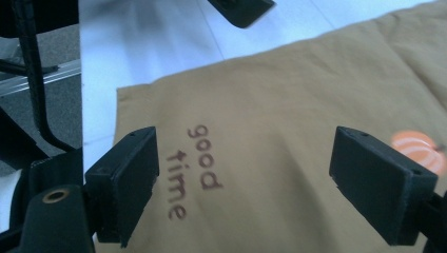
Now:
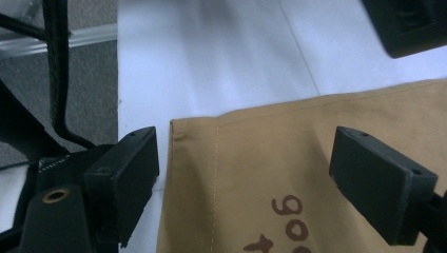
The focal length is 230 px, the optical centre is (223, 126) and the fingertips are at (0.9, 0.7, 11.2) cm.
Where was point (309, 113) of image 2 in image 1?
[216, 72]
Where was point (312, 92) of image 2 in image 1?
[218, 58]
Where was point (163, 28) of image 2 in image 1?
[113, 35]
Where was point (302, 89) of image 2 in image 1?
[210, 57]
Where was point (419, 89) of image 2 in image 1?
[288, 46]
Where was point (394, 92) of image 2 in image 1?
[273, 51]
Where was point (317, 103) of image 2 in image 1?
[222, 65]
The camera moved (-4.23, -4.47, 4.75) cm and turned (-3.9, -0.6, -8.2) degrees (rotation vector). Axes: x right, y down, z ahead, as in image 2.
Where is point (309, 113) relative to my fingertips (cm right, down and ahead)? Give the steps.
In image 1: (216, 72)
Lens distortion: small
With the camera's turn undone = (216, 72) rotated by (3.9, 0.6, 8.2) degrees = (227, 55)
Shift in x = 227 - 309 = -82 px
Pixels from centre = 227 - 223 = 4 px
Depth = (focal length × move right - pixels from centre × move ahead) / shift = (230 × (-4.23) - 4 × 4.75) / (-82) = (-972.9 - 19) / (-82) = -991.9 / (-82) = 12.1 cm
Right of the camera = (x - centre x) × depth / focal length = (309 - 223) × 12.1 / 230 = 4.5 cm
Down from the camera = (y - centre y) × depth / focal length = (113 - 126) × 12.1 / 230 = -0.7 cm
From the fingertips = (right, down, depth) - fingertips = (4.5, -0.7, 12.1) - (0.9, 0.7, 11.2) = (3.6, -1.4, 0.9) cm
Would closing now pinch that exact spot? maybe
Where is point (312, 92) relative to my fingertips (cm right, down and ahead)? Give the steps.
In image 1: (218, 58)
Lens distortion: small
With the camera's turn undone = (218, 58) rotated by (3.9, 0.6, 8.2) degrees = (231, 41)
Shift in x = 231 - 312 = -81 px
Pixels from centre = 231 - 223 = 8 px
Depth = (focal length × move right - pixels from centre × move ahead) / shift = (230 × (-4.23) - 8 × 4.75) / (-81) = (-972.9 - 38) / (-81) = -1010.9 / (-81) = 12.5 cm
Right of the camera = (x - centre x) × depth / focal length = (312 - 223) × 12.5 / 230 = 4.8 cm
Down from the camera = (y - centre y) × depth / focal length = (92 - 126) × 12.5 / 230 = -1.8 cm
From the fingertips = (right, down, depth) - fingertips = (4.8, -1.8, 12.5) - (0.9, 0.7, 11.2) = (3.9, -2.5, 1.3) cm
Would closing now pinch that exact spot? no
